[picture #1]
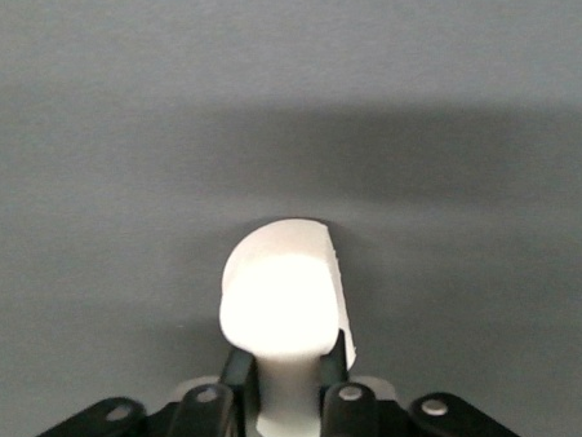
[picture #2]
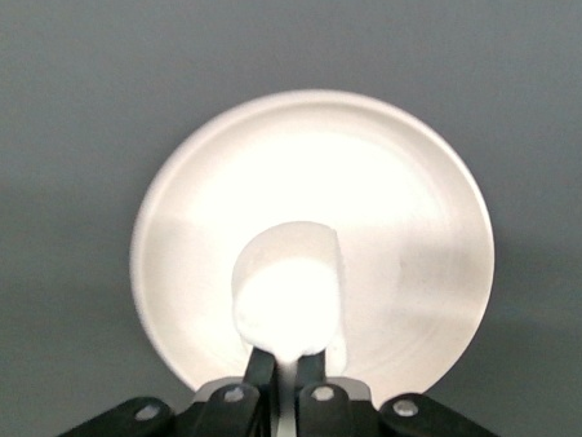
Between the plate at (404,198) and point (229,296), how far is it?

Roughly 0.118 m

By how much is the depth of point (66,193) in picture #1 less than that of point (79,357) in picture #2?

0.163 m

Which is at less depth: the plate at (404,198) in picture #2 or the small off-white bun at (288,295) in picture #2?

The small off-white bun

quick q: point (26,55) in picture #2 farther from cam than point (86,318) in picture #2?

No

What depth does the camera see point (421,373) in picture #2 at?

Roughly 0.307 m

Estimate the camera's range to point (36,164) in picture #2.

Roughly 0.295 m

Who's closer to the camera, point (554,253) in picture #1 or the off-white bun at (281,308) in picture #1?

The off-white bun at (281,308) in picture #1

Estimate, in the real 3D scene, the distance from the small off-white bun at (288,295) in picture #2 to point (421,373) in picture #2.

Roughly 0.191 m

